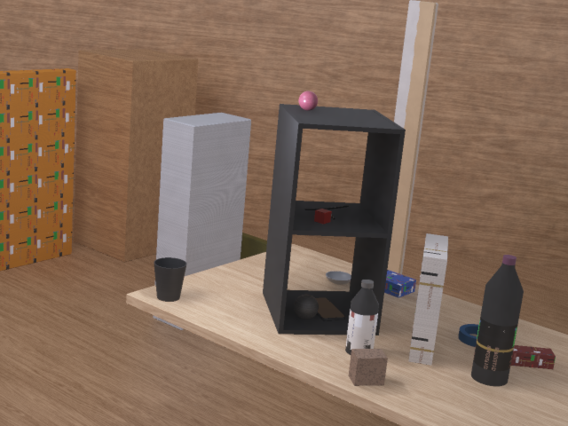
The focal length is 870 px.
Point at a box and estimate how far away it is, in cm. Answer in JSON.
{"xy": [429, 299], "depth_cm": 210.6}
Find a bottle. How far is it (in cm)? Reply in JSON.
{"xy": [498, 326], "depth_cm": 202.7}
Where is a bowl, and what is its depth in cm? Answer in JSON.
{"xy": [338, 277], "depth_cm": 268.6}
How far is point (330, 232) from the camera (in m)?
2.191
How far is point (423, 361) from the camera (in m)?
2.149
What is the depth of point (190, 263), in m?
3.827
